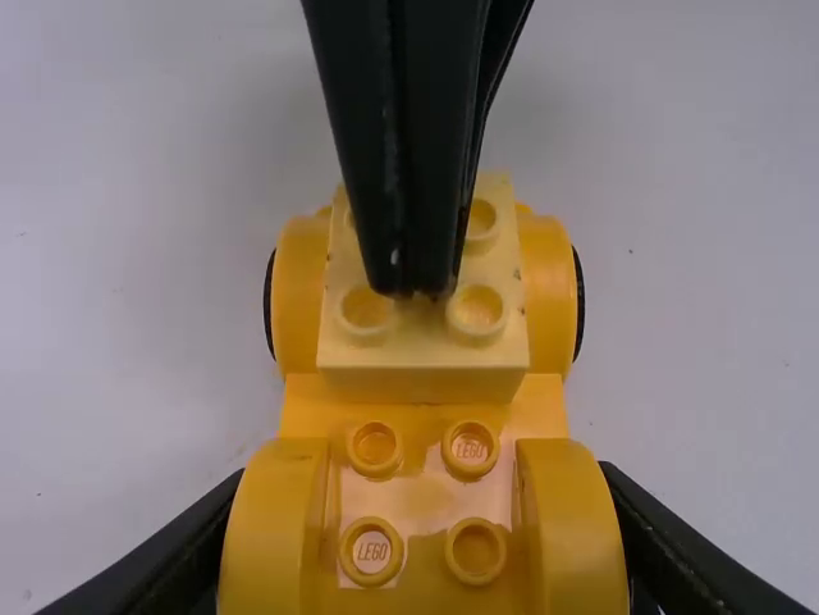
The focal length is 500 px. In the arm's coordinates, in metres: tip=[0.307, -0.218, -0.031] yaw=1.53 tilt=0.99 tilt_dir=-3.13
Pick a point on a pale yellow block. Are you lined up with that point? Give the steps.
Pale yellow block: at (422, 346)
Going straight down, the gripper lands at: (423, 493)
Gap right in the picture ≈ 0.002 m
Gap up in the picture ≈ 0.015 m
Picture right, in the arm's axes = (cos(yaw), sin(yaw)) = (cos(1.53), sin(1.53)) = (0.041, 0.999)
Picture up, in the arm's axes = (-sin(yaw), cos(yaw)) = (-0.999, 0.041)
Move = gap right × picture right + gap up × picture up = 0.002 × (0.041, 0.999) + 0.015 × (-0.999, 0.041) = (-0.015, 0.003) m
Target = tip + move = (0.307, -0.218) + (-0.015, 0.003) = (0.292, -0.215) m
Distance to move = √((-0.015)² + 0.003²) = 0.015 m
Lined up (within 0.02 m)? 0.015 < 0.02, so yes
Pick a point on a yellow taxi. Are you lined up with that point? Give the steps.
Yellow taxi: at (429, 495)
Going straight down, the gripper lands at: (423, 493)
Gap right in the picture ≈ 0.002 m
Gap up in the picture ≈ -0.003 m
Picture right, in the arm's axes = (cos(yaw), sin(yaw)) = (cos(1.53), sin(1.53)) = (0.041, 0.999)
Picture up, in the arm's axes = (-sin(yaw), cos(yaw)) = (-0.999, 0.041)
Move = gap right × picture right + gap up × picture up = 0.002 × (0.041, 0.999) + (-0.003) × (-0.999, 0.041) = (0.003, 0.002) m
Target = tip + move = (0.307, -0.218) + (0.003, 0.002) = (0.310, -0.216) m
Distance to move = √(0.003² + 0.002²) = 0.004 m
Lined up (within 0.02 m)? 0.004 < 0.02, so yes
